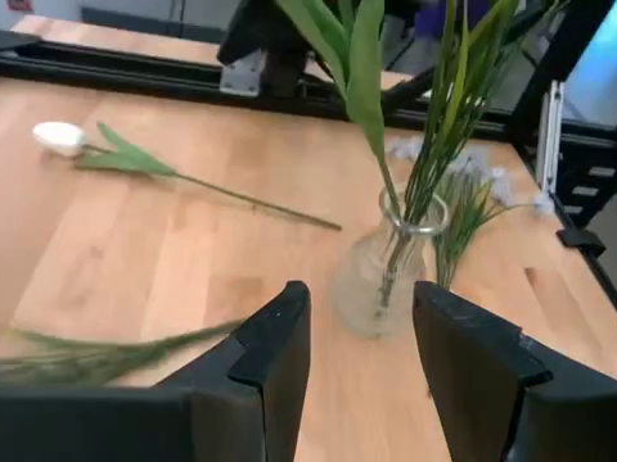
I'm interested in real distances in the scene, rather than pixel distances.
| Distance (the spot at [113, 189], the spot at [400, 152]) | 34.8 centimetres |
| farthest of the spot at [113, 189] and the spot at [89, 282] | The spot at [113, 189] |
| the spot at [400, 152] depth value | 55.1 centimetres |
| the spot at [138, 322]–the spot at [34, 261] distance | 10.9 centimetres |
